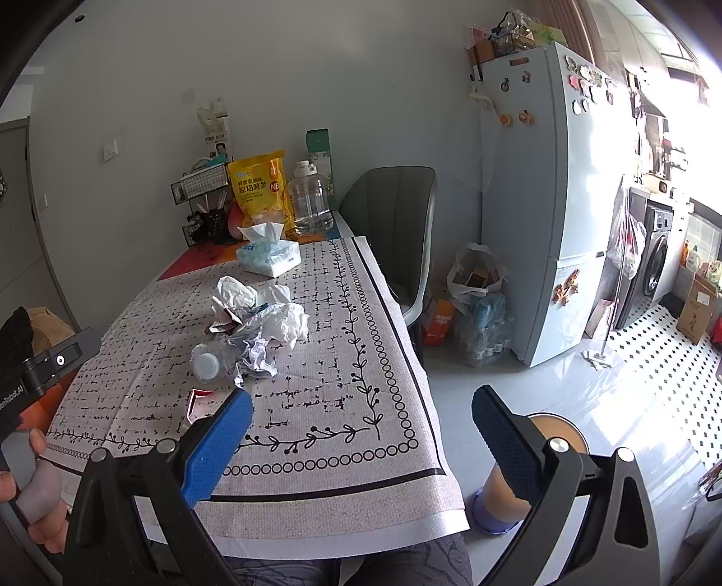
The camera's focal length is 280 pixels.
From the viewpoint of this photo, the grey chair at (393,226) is 105.2 cm away.
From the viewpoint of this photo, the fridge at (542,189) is 82.4 cm away.
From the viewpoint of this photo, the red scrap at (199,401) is 29.7 cm away.
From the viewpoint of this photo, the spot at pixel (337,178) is 111.3 cm away.
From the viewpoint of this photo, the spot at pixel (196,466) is 6.2 cm away.
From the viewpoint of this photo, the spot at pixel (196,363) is 29.7 cm away.
